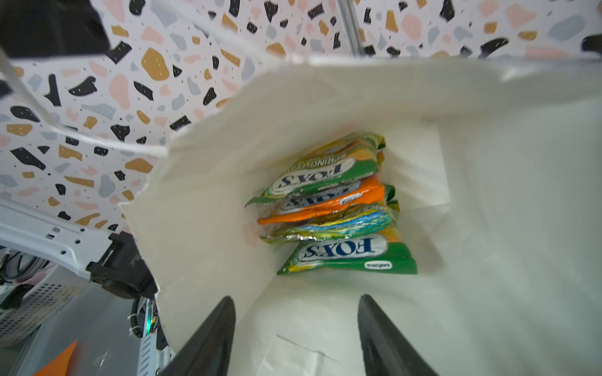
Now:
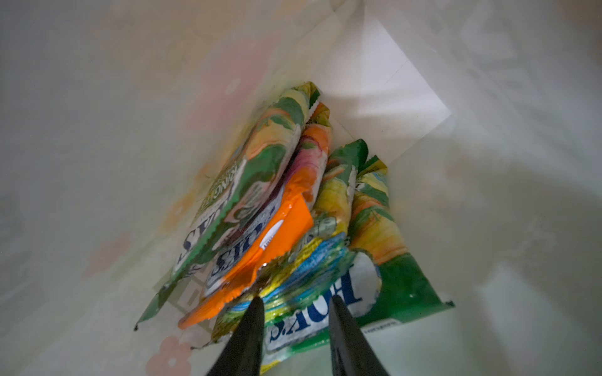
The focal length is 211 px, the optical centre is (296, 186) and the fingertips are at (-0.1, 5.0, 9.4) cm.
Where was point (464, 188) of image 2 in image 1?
[441, 240]
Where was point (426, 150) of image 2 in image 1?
[427, 213]
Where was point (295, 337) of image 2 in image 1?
[325, 258]
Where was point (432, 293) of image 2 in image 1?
[413, 259]
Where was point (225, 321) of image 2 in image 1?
[289, 232]
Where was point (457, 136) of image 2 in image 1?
[449, 214]
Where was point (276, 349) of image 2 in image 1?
[308, 260]
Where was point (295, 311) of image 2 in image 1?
[329, 246]
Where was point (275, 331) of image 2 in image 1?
[309, 253]
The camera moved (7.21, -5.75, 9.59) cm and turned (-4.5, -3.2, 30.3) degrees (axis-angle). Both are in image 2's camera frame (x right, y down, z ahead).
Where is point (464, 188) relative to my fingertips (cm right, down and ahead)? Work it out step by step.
In image 1: (441, 240)
Lens distortion: small, but non-square pixels can throw off triangulation
Depth by eye ≈ 15.2 cm
Right of the camera = (x - centre x) × depth / focal length = (464 - 296) × 15.2 / 211 = 12.1 cm
Down from the camera = (y - centre y) × depth / focal length = (188 - 186) × 15.2 / 211 = 0.1 cm
Offset = (right, down, depth) - fingertips = (12.1, 0.1, 15.2) - (-0.1, 5.0, 9.4) = (12.2, -4.9, 5.8) cm
Between the fingers? no
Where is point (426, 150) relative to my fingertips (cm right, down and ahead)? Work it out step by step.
In image 1: (427, 213)
Lens distortion: small, but non-square pixels can throw off triangulation
Depth by eye ≈ 17.6 cm
Right of the camera ≈ 10.9 cm
Down from the camera ≈ -2.8 cm
Offset = (right, down, depth) - fingertips = (10.9, -2.8, 17.6) - (-0.1, 5.0, 9.4) = (11.0, -7.8, 8.2) cm
Between the fingers? no
